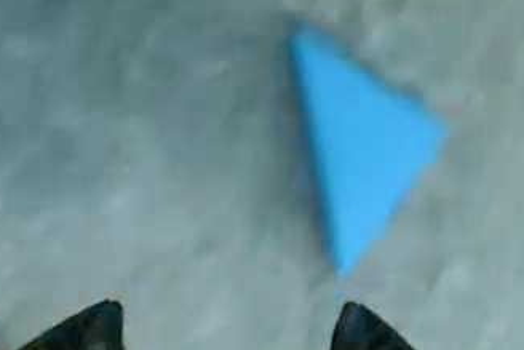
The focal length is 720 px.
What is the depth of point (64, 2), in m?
0.139
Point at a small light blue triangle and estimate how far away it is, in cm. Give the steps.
Pixel: (365, 141)
Edges: (308, 152), (442, 126)
Apparent size = √((442 − 308)² + (152 − 126)²) = 136 px
Real size ≈ 2.6 cm
Depth = focal length × real size ÷ apparent size = 720 × 2.6 ÷ 136 = 13.8 cm
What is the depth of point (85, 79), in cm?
14.1
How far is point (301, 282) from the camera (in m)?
0.150
